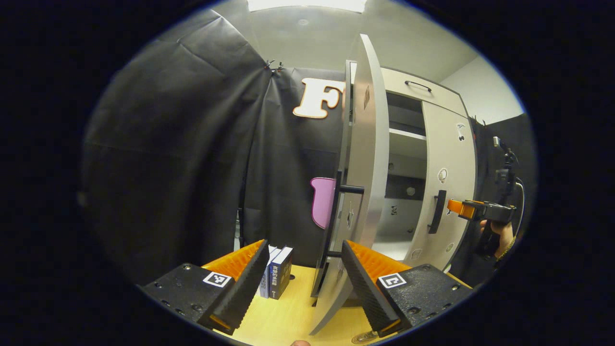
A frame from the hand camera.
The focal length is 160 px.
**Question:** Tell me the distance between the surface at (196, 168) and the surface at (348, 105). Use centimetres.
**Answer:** 54 centimetres.

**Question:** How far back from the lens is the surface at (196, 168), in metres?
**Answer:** 0.43 metres.

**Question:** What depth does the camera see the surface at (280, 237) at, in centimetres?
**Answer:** 73 centimetres.

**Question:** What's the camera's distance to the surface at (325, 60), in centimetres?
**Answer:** 75 centimetres.

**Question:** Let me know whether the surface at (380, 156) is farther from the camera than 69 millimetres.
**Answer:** Yes.

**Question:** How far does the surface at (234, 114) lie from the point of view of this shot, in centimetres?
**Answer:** 55 centimetres.

